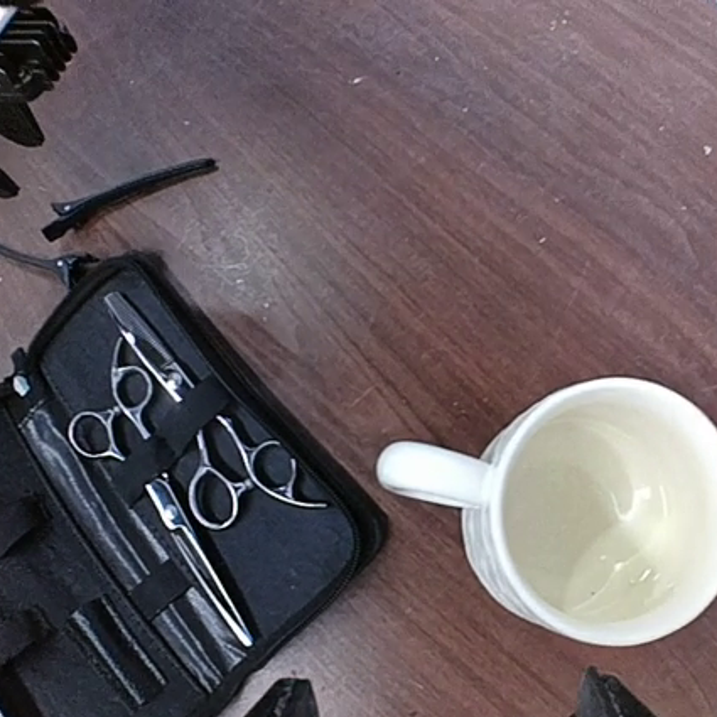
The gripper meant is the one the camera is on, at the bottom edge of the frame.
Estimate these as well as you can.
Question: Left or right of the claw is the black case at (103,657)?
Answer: Left.

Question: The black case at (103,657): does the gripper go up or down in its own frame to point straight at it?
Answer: Down.

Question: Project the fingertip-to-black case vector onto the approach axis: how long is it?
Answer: 90 mm.

